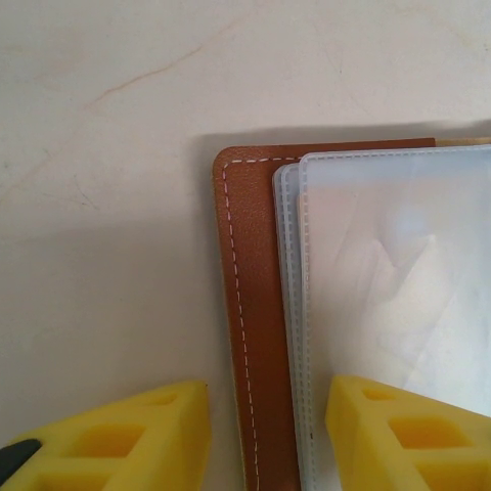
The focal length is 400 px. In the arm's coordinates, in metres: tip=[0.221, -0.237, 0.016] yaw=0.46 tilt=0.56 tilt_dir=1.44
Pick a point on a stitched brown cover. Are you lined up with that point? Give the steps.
Stitched brown cover: pixel (243, 169)
Where the gripper would land: (268, 394)
Gap right in the image ≈ -0.006 m
Gap up in the image ≈ 0.052 m
Image right, in the arm's axes = (cos(yaw), sin(yaw)) = (cos(0.46), sin(0.46)) = (0.896, 0.444)
Image up, in the arm's axes = (-sin(yaw), cos(yaw)) = (-0.444, 0.896)
Move = gap right * image right + gap up * image up = -0.006 * (0.896, 0.444) + 0.052 * (-0.444, 0.896) = (-0.028, 0.044) m
Goal = tip + move = (0.221, -0.237) + (-0.028, 0.044) = (0.193, -0.193) m
Length of the move = sqrt((-0.028)^2 + 0.044^2) = 0.052 m
Lined up (within 0.02 m)? 0.052 >= 0.02, so no
